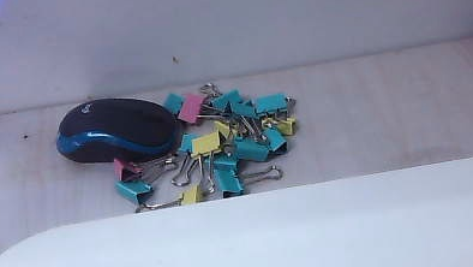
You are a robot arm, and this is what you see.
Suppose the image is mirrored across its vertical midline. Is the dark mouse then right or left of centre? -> right
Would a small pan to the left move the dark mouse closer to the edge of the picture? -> no
